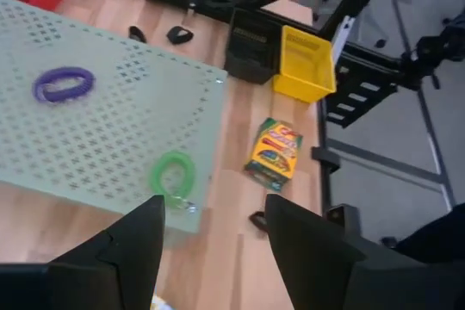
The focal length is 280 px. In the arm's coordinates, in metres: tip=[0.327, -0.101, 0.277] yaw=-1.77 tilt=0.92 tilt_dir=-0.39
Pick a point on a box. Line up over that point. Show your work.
Box: at (270, 164)
Spot straight below the gripper: (162, 271)
Error right in the image ~ 0.179 m
Error up in the image ~ 0.185 m
Image right, in the arm's axes = (cos(yaw), sin(yaw)) = (cos(-1.77), sin(-1.77)) = (-0.198, -0.980)
Image up, in the arm's axes = (-sin(yaw), cos(yaw)) = (0.980, -0.198)
Move = error right * image right + error up * image up = 0.179 * (-0.198, -0.980) + 0.185 * (0.980, -0.198) = (0.146, -0.212) m
Target = tip + move = (0.327, -0.101) + (0.146, -0.212) = (0.473, -0.313) m
Distance to move = sqrt(0.146**2 + (-0.212)**2) = 0.257 m
Lined up before moving (within 0.02 m)? 0.257 >= 0.02, so no
